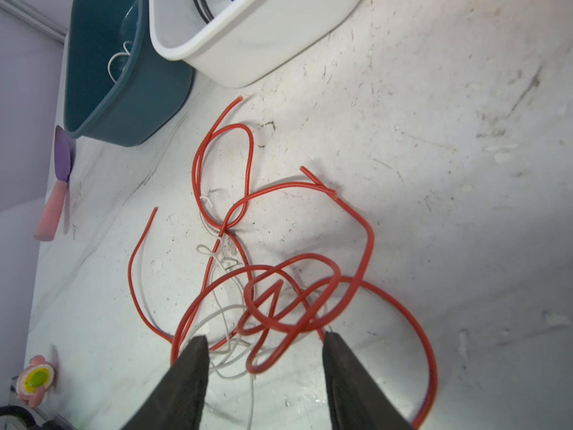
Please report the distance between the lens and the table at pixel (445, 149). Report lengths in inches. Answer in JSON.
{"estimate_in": 5}
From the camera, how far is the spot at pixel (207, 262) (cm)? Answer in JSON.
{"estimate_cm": 20}
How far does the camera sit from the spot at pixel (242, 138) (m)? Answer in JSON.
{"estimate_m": 0.20}
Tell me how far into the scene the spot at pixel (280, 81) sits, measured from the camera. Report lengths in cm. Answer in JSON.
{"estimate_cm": 19}
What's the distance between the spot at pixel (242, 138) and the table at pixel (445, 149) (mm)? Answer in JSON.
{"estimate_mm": 139}
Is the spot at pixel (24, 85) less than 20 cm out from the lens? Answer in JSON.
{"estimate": false}
